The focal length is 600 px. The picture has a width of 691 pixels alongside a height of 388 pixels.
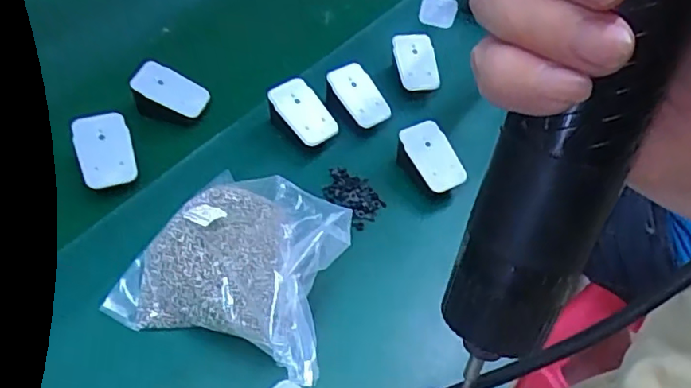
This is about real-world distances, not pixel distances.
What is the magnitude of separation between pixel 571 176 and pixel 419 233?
0.391 m

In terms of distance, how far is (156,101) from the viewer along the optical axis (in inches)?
22.80

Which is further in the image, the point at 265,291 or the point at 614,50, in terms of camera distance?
the point at 265,291

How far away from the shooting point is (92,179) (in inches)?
20.29

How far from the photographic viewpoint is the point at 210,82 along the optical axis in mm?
1837

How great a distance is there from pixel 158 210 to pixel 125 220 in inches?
1.16

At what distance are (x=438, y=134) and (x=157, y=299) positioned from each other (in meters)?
0.297

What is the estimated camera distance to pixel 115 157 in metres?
0.527

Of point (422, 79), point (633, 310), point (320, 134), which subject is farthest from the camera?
point (422, 79)

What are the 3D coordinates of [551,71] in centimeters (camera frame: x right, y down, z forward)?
(4.8, -2.9, 14.0)

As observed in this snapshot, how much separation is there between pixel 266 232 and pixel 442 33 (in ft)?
1.354

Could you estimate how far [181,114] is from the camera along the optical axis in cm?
58.3

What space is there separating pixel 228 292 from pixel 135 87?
0.264 metres

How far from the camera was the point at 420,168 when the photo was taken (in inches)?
22.01

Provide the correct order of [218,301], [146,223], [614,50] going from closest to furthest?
[614,50] → [218,301] → [146,223]

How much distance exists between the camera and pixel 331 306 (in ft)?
1.623

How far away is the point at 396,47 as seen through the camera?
66.7cm

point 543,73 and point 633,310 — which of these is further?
point 633,310

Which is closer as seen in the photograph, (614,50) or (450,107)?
(614,50)

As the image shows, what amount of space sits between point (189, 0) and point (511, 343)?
152.1 centimetres

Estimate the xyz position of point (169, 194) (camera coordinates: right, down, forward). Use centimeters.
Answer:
(-15.7, 0.0, 53.2)

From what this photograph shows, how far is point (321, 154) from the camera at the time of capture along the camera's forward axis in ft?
1.905

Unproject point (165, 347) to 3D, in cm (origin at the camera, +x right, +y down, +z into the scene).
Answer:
(-13.3, 11.4, 44.3)
